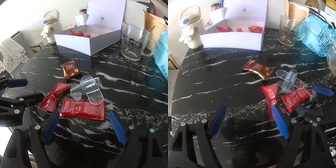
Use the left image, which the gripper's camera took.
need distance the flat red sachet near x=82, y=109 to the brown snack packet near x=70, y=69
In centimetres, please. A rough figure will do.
10 centimetres or so.
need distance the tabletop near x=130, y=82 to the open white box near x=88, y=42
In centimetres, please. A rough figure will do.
15 centimetres or so.
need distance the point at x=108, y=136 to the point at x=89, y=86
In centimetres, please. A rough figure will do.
9 centimetres or so.
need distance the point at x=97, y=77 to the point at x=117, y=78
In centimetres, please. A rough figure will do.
5 centimetres or so.
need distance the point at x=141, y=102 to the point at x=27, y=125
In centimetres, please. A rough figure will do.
24 centimetres or so.
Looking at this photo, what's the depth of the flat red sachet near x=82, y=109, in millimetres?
About 126 millimetres from the camera.
